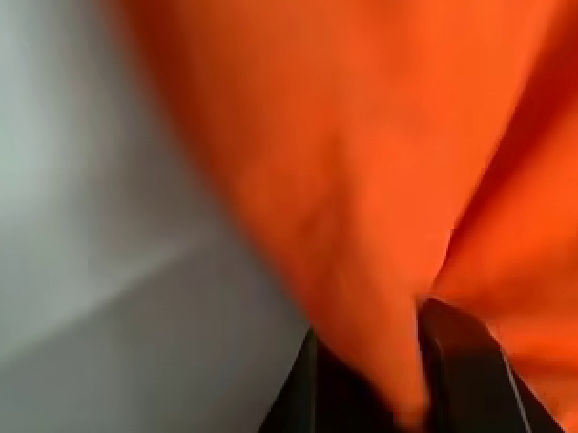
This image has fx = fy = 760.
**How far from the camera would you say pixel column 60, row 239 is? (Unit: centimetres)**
8.1 centimetres

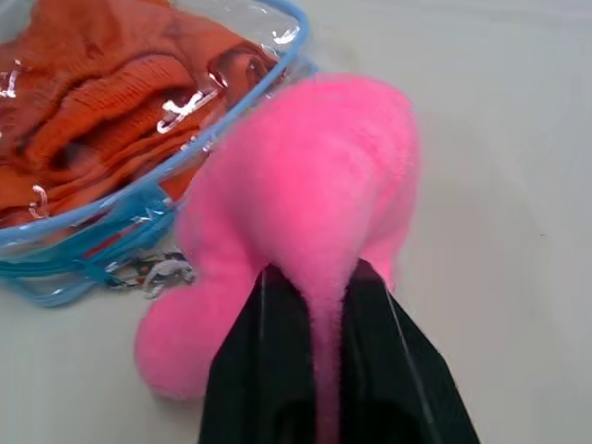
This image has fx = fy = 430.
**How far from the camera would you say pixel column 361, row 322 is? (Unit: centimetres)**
6.4 centimetres

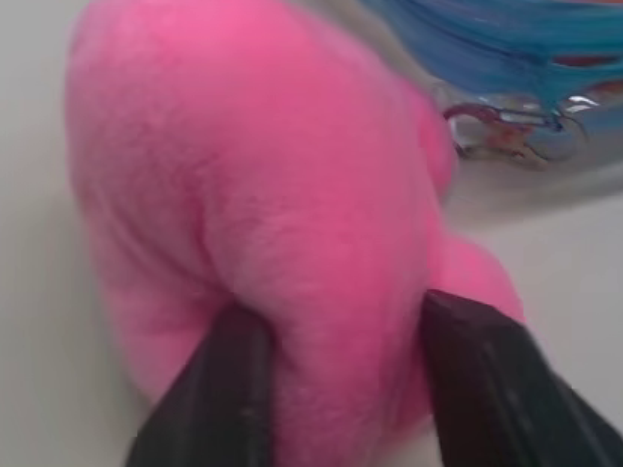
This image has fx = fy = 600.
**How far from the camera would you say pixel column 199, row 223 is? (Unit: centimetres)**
8.3 centimetres

